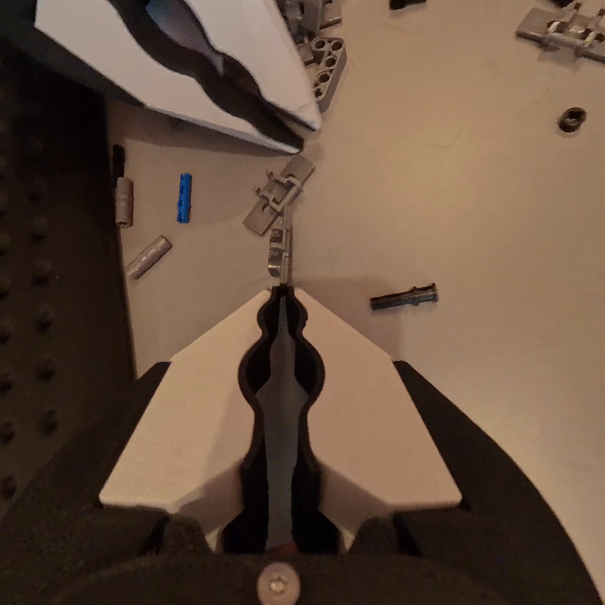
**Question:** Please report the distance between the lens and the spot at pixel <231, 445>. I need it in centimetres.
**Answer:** 7.1 centimetres

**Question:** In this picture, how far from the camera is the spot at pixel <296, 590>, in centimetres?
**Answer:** 4.9 centimetres

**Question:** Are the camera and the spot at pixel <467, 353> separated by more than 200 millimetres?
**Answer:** No

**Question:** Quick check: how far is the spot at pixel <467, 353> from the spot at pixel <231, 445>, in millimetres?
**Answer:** 99 millimetres

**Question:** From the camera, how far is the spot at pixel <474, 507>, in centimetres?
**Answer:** 6.3 centimetres

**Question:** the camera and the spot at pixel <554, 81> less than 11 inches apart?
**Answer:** Yes

